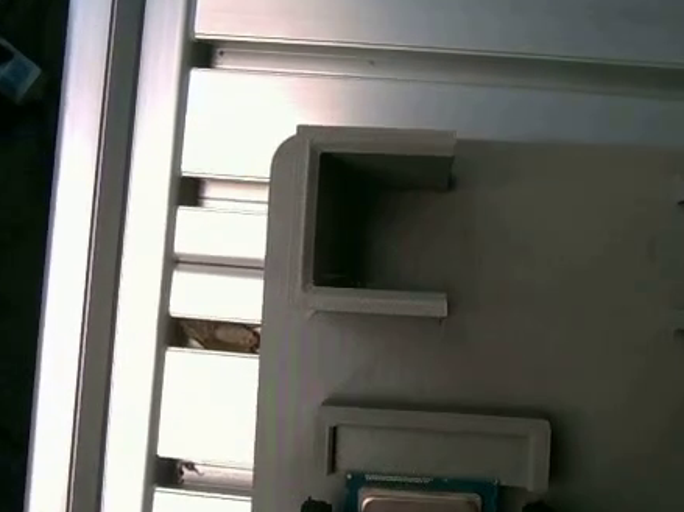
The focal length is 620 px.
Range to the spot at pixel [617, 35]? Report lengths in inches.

Approximately 6.6 in.

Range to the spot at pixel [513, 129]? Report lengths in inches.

Approximately 6.7 in.

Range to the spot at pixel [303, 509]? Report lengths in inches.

Approximately 5.7 in.

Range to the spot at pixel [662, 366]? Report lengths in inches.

Approximately 6.0 in.

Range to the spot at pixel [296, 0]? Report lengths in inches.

Approximately 7.1 in.

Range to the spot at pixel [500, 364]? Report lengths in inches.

Approximately 6.2 in.

